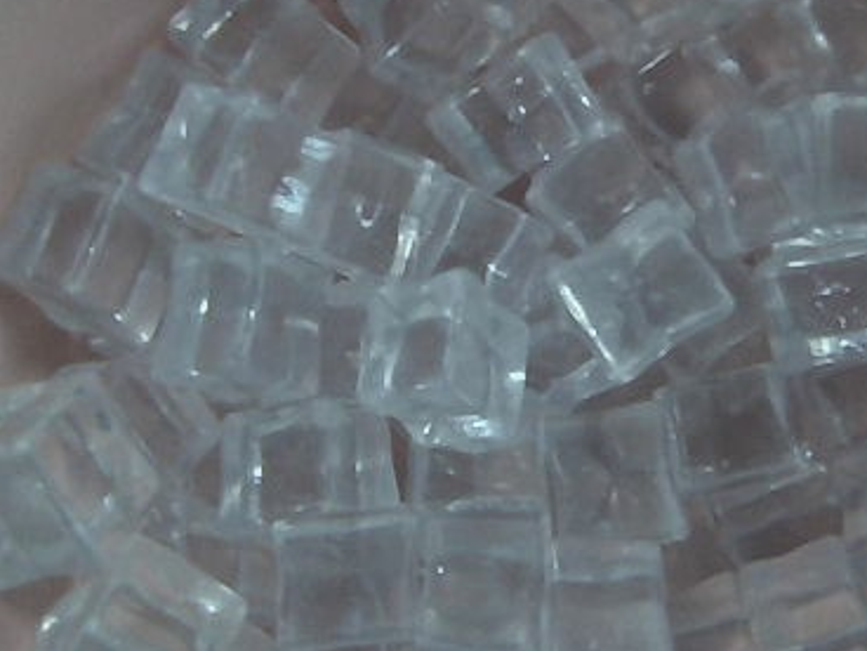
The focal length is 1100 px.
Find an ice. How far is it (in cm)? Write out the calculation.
Position in the image: (444, 352)
Opposite edges: (435, 445), (452, 271)
Span in pixels = sqrt((452 - 435)^2 + (445 - 271)^2) = 175 px
True span ≈ 3.0 cm
Distance = focal length * true span / span in pixels = 1100 * 3.0 / 175 = 18.9 cm
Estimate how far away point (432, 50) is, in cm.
20.0
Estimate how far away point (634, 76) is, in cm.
20.2
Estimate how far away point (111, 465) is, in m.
0.166
